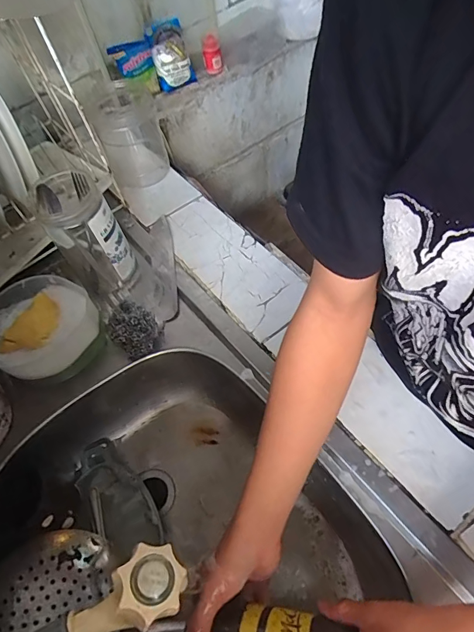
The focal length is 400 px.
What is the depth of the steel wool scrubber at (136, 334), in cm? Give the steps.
Edge pixels: (114, 309), (155, 350)
True span ≈ 8.3 cm
Span in pixels = √((155 − 114)² + (350 − 309)²) = 58 px
Distance from the camera = focal length × true span ÷ span in pixels = 400 × 8.3 ÷ 58 = 57.2 cm
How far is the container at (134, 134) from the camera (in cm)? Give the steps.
Edge pixels: (110, 82), (152, 185)
True span ≈ 20.0 cm
Span in pixels = √((152 − 110)² + (185 − 82)²) = 111 px
Distance from the camera = focal length × true span ÷ span in pixels = 400 × 20.0 ÷ 111 = 72.1 cm
